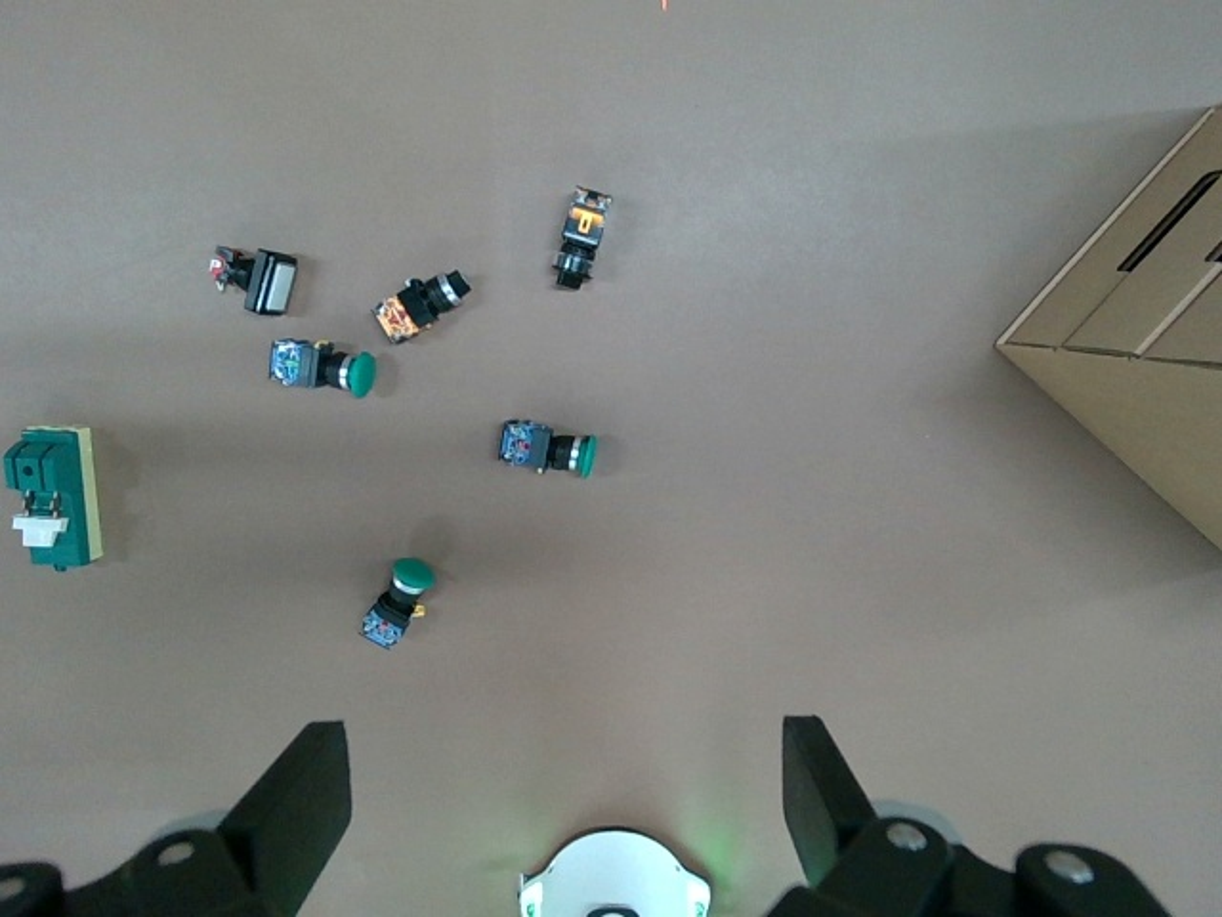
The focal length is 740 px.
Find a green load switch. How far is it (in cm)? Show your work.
Pixel: (48, 467)
Endpoints: (45, 426), (58, 571)
Size in pixels = sqrt((58 - 45)^2 + (571 - 426)^2) = 146 px
Physical size: about 12.6 cm
Distance from the camera = focal length * physical size / size in pixels = 740 * 12.6 / 146 = 63.9 cm
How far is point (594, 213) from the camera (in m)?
0.57
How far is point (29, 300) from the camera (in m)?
0.62
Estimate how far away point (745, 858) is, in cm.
72.9
